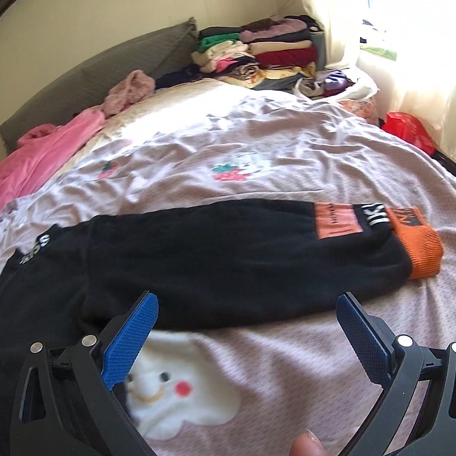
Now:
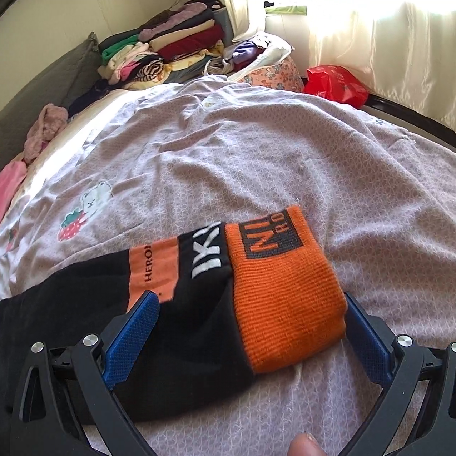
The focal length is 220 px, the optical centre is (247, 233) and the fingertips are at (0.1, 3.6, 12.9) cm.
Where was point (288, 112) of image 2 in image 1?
[405, 155]
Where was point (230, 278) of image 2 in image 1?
[392, 230]
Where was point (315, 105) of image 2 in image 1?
[420, 155]
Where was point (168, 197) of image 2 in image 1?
[337, 180]
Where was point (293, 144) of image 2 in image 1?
[408, 175]
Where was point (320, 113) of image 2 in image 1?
[425, 163]
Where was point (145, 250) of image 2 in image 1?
[329, 206]
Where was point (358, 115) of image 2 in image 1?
[442, 169]
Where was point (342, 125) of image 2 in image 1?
[438, 173]
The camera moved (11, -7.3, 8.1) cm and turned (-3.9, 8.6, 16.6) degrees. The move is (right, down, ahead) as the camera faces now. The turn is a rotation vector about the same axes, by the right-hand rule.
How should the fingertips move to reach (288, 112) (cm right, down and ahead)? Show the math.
Match in image 1: (405, 155)
Lens distortion: too large to triangulate
Estimated depth: about 17.9 cm
Right of the camera: about 3.8 cm
Down from the camera: about -11.2 cm
Offset = (right, down, depth) - fingertips = (3.8, -11.2, 17.9) - (0.1, 3.6, 12.9) = (3.7, -14.8, 5.0) cm
Between the fingers? no
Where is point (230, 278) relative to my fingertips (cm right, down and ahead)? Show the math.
Match in image 1: (392, 230)
Lens distortion: too large to triangulate
Estimated depth: about 10.8 cm
Right of the camera = (x - centre x) * depth / focal length = (230 - 247) * 10.8 / 220 = -0.8 cm
Down from the camera = (y - centre y) * depth / focal length = (278 - 233) * 10.8 / 220 = 2.2 cm
Offset = (right, down, depth) - fingertips = (-0.8, 2.2, 10.8) - (0.1, 3.6, 12.9) = (-0.9, -1.4, -2.1) cm
Between the fingers? no
